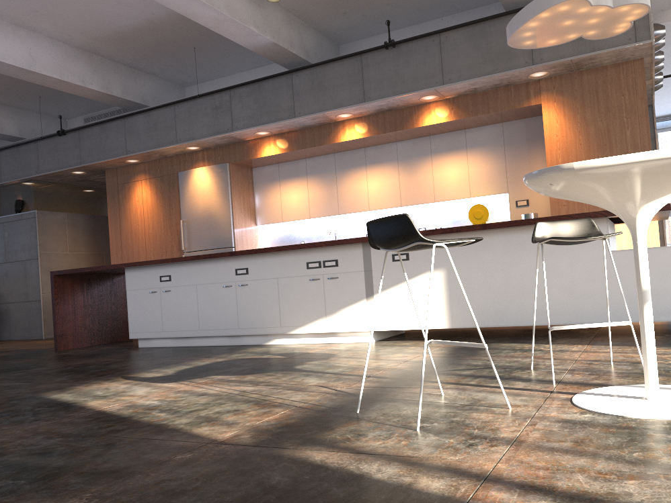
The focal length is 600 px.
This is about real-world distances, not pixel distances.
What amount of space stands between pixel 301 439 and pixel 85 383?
101 inches

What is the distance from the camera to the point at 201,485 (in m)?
1.78

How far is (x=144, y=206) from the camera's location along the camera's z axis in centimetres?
966

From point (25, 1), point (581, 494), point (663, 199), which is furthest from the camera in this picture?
point (25, 1)

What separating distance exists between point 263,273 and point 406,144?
3.19 metres

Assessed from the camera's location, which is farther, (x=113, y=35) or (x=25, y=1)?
(x=113, y=35)

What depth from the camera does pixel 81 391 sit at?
3871 millimetres

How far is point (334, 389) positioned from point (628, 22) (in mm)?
4239

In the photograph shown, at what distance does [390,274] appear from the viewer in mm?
5309

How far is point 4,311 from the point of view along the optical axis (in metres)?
10.5

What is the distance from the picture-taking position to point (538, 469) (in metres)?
1.66

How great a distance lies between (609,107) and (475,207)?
1898 millimetres

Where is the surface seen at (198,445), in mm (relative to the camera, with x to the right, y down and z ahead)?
(-513, 731, 2249)

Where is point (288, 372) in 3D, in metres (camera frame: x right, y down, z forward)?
(-0.31, 0.81, 3.96)

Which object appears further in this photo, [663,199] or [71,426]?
[71,426]

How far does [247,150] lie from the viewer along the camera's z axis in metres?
8.71

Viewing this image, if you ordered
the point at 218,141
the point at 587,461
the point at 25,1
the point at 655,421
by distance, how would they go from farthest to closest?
the point at 218,141, the point at 25,1, the point at 655,421, the point at 587,461

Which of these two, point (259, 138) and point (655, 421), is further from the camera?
point (259, 138)

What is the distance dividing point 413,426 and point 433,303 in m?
2.92

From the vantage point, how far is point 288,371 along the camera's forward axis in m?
4.03

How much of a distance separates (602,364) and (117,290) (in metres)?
6.54

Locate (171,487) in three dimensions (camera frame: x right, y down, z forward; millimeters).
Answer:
(-486, 705, 1782)

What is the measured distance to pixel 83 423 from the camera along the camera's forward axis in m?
2.84
